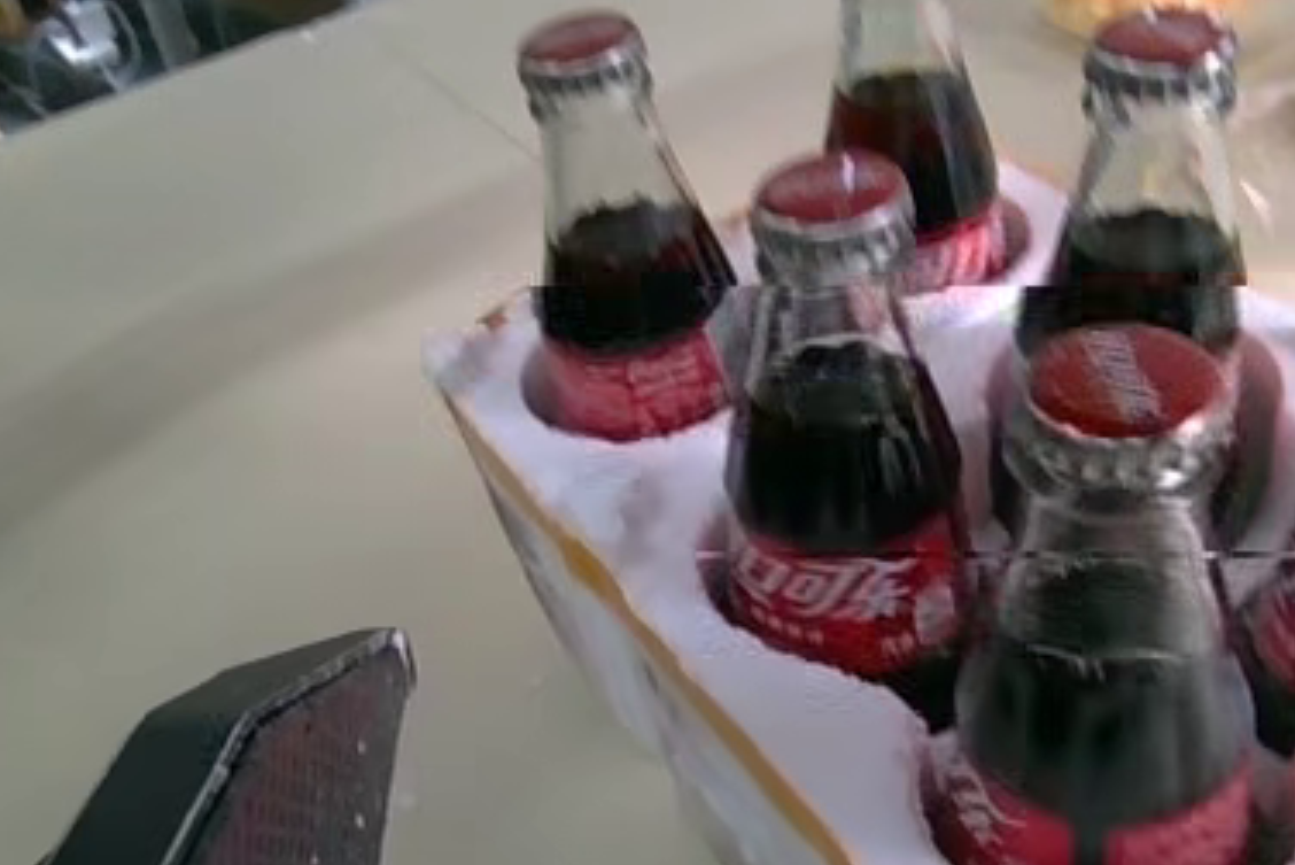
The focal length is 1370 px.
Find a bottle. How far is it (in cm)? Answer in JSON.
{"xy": [638, 273], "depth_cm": 31.2}
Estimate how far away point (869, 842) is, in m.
0.226
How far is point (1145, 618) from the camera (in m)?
0.191
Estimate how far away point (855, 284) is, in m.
0.234
